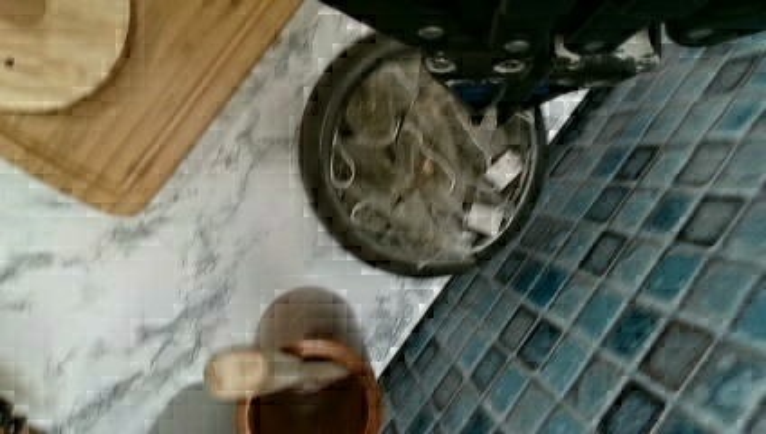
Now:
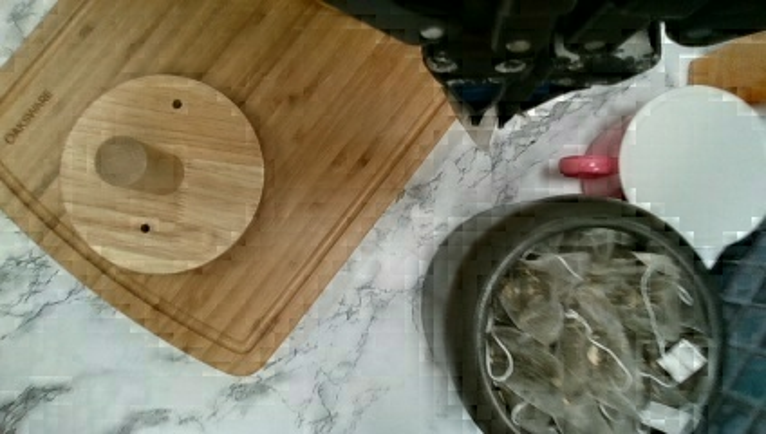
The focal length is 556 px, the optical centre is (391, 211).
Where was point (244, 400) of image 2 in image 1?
[128, 242]
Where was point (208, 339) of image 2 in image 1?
[86, 180]
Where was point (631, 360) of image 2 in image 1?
[459, 170]
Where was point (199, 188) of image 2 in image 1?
[64, 22]
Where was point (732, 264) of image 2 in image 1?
[585, 119]
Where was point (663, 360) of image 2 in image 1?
[489, 173]
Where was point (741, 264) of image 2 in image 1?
[592, 117]
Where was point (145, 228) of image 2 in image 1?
[10, 62]
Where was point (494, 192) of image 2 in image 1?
hidden
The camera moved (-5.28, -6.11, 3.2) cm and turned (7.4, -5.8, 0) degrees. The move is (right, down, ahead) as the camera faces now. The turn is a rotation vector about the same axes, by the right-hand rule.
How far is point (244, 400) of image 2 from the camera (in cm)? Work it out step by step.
Match in image 1: (128, 242)
Lens distortion: small
With the camera's turn undone = (128, 242) rotated by (-7.4, 5.8, 0) degrees = (191, 312)
Parallax in y = 312 − 400 = -88 px
Pixels from centre = 312 − 211 = 101 px
Depth = (focal length × move down − pixels from centre × move ahead) / parallax = (556 × (-6.11) − 101 × 3.2) / (-88) = (-3397.16 − 323.2) / (-88) = -3720.36 / (-88) = 42.3 cm
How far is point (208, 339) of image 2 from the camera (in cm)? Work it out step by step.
Match in image 1: (86, 180)
Lens distortion: small
With the camera's turn undone = (86, 180) rotated by (-7.4, 5.8, 0) degrees = (155, 252)
Parallax in y = 252 − 339 = -87 px
Pixels from centre = 252 − 211 = 41 px
Depth = (focal length × move down − pixels from centre × move ahead) / parallax = (556 × (-6.11) − 41 × 3.2) / (-87) = (-3397.16 − 131.2) / (-87) = -3528.36 / (-87) = 40.6 cm
